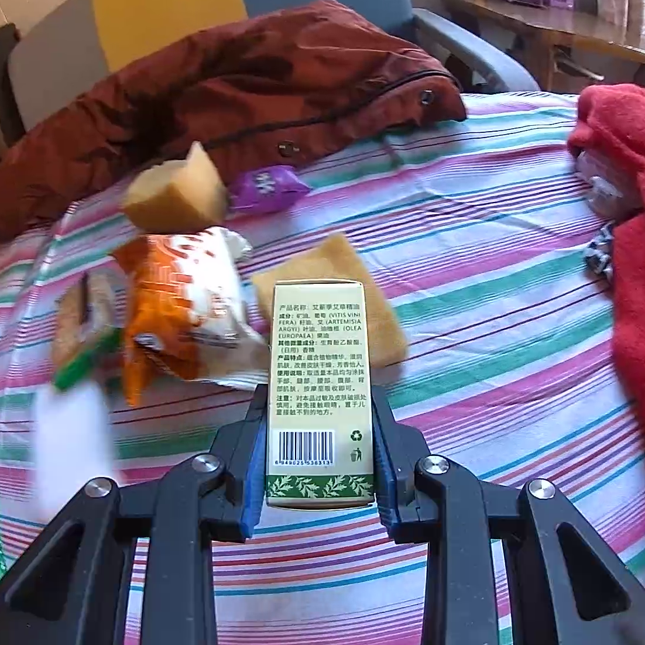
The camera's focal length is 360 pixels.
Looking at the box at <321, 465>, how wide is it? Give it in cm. 2.9 centimetres
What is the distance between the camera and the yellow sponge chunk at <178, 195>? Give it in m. 0.234 metres
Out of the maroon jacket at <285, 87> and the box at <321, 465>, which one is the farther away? the maroon jacket
